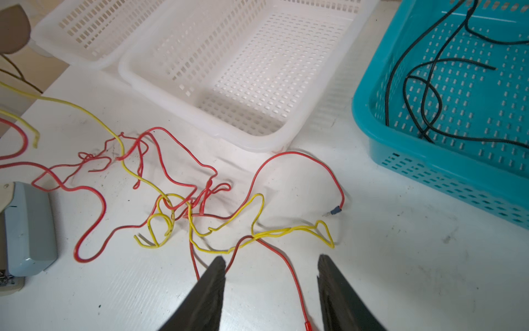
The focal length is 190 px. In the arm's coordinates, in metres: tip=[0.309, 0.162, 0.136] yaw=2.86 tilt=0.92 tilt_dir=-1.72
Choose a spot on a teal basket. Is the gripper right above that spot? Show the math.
Teal basket: pixel (478, 171)
Spot straight below the gripper: (288, 260)
Offset right in the picture ~ 0.130 m
Offset up in the picture ~ 0.049 m
Picture right, in the arm's axes = (cos(yaw), sin(yaw)) = (cos(2.86), sin(2.86)) = (-0.961, 0.278)
Picture up, in the arm's axes = (-sin(yaw), cos(yaw)) = (-0.278, -0.961)
Move = offset right * picture right + offset up * picture up = 0.130 * (-0.961, 0.278) + 0.049 * (-0.278, -0.961) = (-0.139, -0.011) m
Target = tip + move = (0.309, 0.162) + (-0.139, -0.011) = (0.170, 0.151) m
Distance to move = sqrt((-0.139)**2 + (-0.011)**2) = 0.139 m
Lined up (within 0.02 m)? 0.139 >= 0.02, so no
